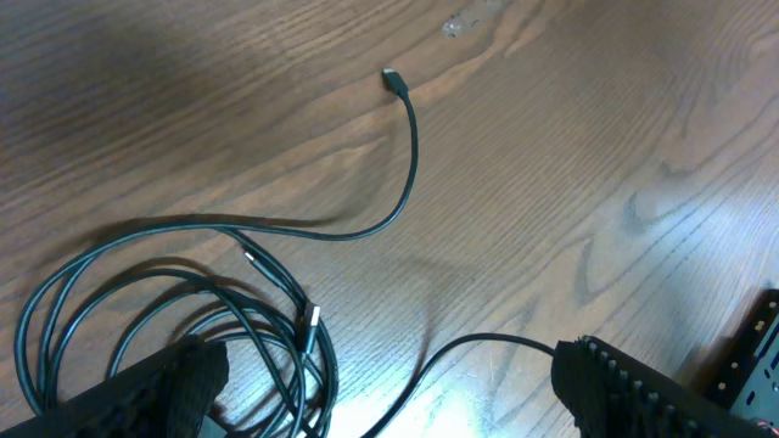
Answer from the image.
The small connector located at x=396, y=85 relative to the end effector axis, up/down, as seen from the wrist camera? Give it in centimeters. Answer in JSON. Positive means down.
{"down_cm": -3.1}
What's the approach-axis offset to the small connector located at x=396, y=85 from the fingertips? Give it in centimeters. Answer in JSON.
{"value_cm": 24.8}
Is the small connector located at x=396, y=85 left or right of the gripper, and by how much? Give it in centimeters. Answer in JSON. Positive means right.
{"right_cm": 0.3}
